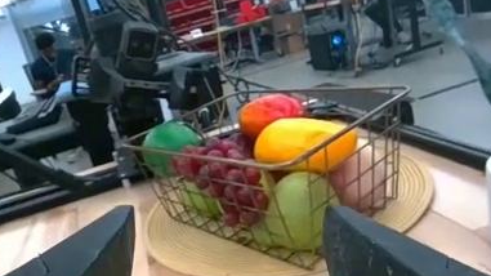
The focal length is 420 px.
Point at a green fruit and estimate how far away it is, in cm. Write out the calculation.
Location: (291, 226)
Opposite edges: (283, 246), (312, 174)
Span in the image = sqrt((312 - 283)^2 + (246 - 174)^2) = 78 px
Real span: about 8.1 cm
Depth = focal length * real span / span in the image = 420 * 8.1 / 78 = 43.6 cm
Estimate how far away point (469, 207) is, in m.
0.434
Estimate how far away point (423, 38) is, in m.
4.820
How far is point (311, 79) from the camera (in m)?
4.817
